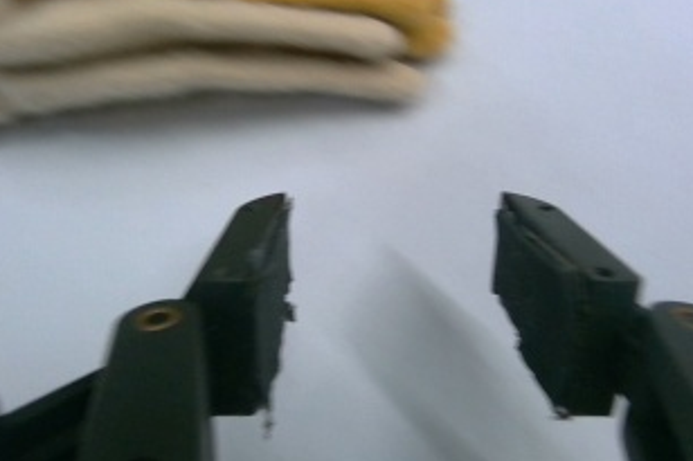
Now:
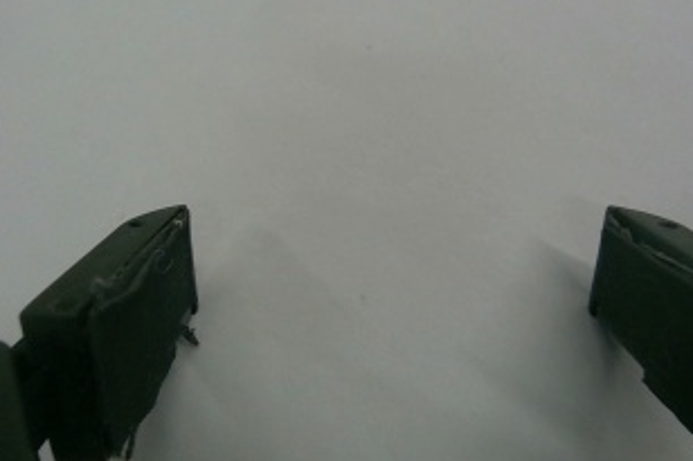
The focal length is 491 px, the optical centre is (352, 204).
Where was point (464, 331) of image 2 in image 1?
out of view
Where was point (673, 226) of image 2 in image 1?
on the gripper
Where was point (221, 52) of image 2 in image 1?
hidden
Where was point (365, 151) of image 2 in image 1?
out of view
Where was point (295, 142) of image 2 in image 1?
hidden
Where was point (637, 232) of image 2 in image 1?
on the gripper
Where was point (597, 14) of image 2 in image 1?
out of view
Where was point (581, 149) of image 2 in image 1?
out of view
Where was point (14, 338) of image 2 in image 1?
on the gripper
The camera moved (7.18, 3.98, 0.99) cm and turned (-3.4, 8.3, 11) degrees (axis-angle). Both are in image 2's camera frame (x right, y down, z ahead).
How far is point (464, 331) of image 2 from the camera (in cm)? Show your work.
In image 1: out of view, so can't triangulate
Depth: about 10.5 cm
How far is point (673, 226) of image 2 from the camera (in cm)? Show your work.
In image 1: it moves with the camera, so can't triangulate
Depth: about 8.1 cm
